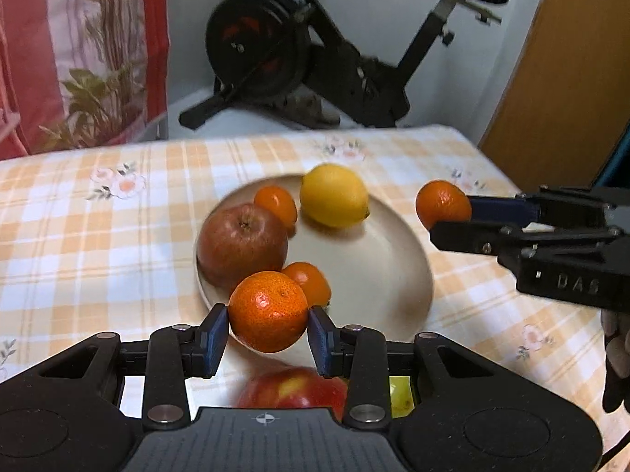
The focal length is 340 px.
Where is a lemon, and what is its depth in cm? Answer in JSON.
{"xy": [335, 196], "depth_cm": 29.0}
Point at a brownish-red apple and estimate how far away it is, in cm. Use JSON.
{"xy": [243, 248], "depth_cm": 22.9}
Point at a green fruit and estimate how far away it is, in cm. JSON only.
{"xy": [400, 392], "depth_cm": 17.8}
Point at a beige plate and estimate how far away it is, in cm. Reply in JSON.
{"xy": [406, 269], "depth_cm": 28.7}
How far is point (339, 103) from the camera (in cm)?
119.8
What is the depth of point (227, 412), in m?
0.061
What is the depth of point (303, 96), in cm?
137.4
